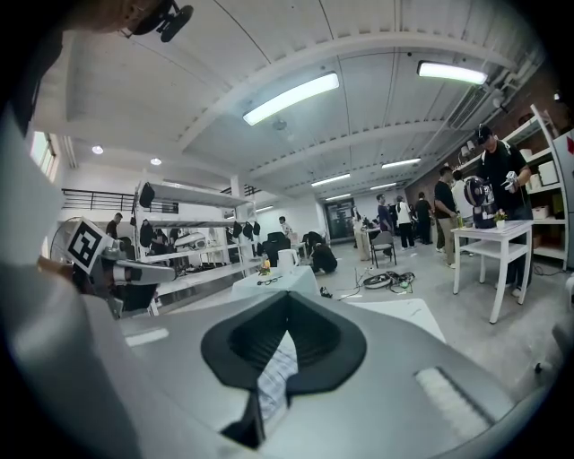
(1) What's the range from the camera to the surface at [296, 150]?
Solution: ~9.4 ft
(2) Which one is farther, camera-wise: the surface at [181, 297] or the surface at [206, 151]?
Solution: The surface at [206, 151]
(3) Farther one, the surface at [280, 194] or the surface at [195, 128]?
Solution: The surface at [280, 194]
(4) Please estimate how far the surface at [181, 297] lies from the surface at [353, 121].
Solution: ~14.4 ft
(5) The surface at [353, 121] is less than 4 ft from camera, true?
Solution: Nope
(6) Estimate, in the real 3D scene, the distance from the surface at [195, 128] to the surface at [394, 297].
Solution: ~12.1 ft
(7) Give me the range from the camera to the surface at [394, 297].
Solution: ~4.6 ft
